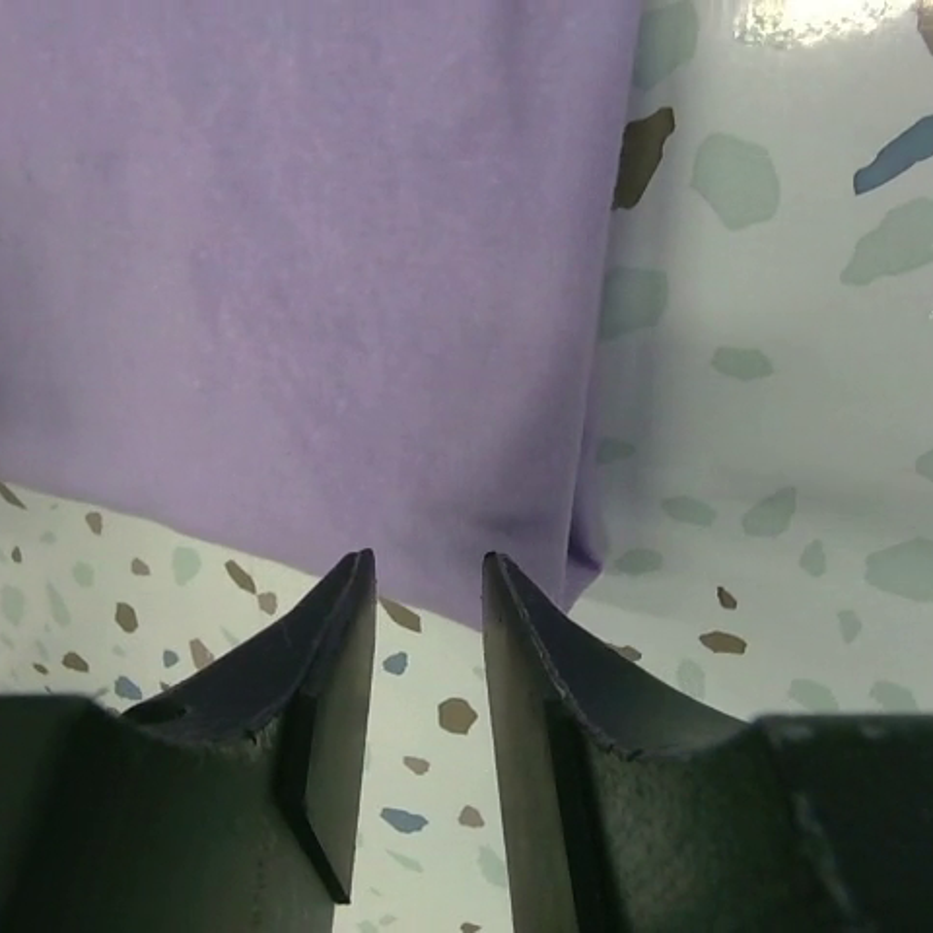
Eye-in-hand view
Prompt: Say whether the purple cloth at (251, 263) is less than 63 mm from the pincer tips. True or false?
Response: False.

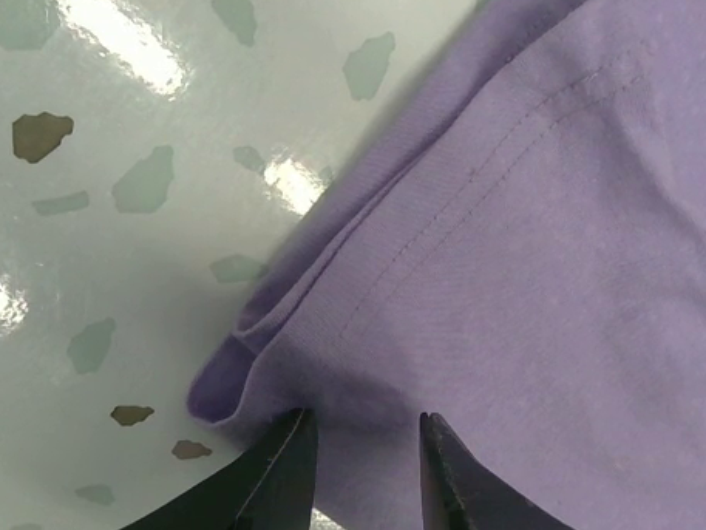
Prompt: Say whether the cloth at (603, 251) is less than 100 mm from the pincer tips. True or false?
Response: True.

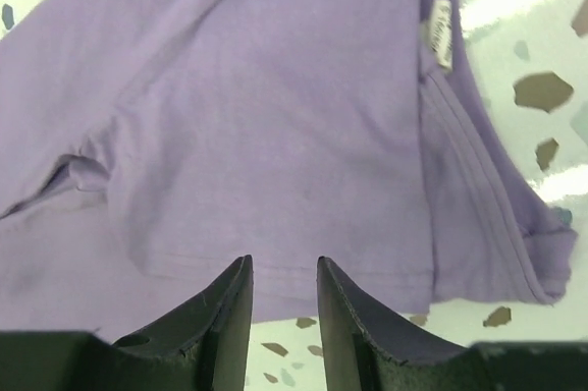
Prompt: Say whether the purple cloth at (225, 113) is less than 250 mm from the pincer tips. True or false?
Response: True.

